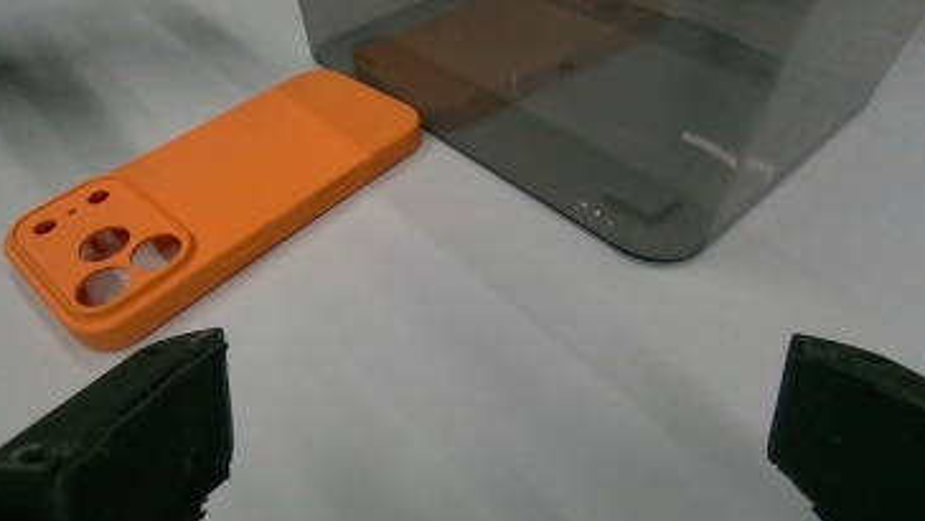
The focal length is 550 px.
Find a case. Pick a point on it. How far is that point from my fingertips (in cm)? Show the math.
Where the fingertips would meet: at (488, 337), depth ≈ 11.2 cm
Case: at (222, 191), depth ≈ 20.3 cm
Ahead = object depth - fingertip depth = 20.3 - 11.2 = 9.1 cm
Right of the fingertips ≈ -9.1 cm
Down from the fingertips ≈ -4.8 cm
Distance = sqrt(ahead^2 + right^2 + down^2) = sqrt(9.1^2 + (-9.1)^2 + (-4.8)^2) = 13.7 cm
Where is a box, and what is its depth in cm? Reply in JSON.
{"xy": [628, 105], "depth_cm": 15.6}
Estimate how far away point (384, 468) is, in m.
0.145
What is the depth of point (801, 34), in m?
0.131
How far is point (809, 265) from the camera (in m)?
0.183
